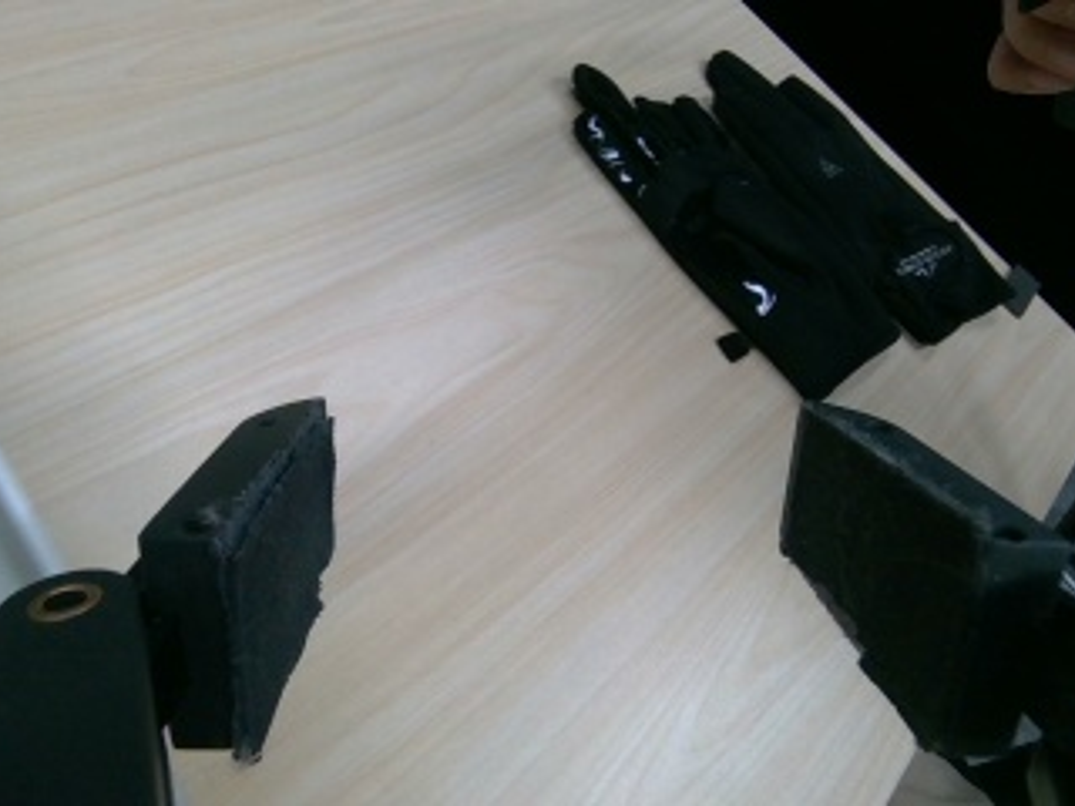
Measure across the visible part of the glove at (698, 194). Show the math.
Physical span ≈ 21.2 cm
Edges: (577, 67), (859, 364)
Span in the image = √((859 − 577)² + (364 − 67)²) = 410 px
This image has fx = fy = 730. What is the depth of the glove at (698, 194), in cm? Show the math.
Depth = focal length × physical span / span in the image = 730 × 21.2 / 410 = 37.7 cm
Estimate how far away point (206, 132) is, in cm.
30.8
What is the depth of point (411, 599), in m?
0.249
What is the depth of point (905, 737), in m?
0.288
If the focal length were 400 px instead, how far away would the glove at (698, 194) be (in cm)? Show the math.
Depth = focal length × physical span / span in the image = 400 × 21.2 / 410 = 20.7 cm
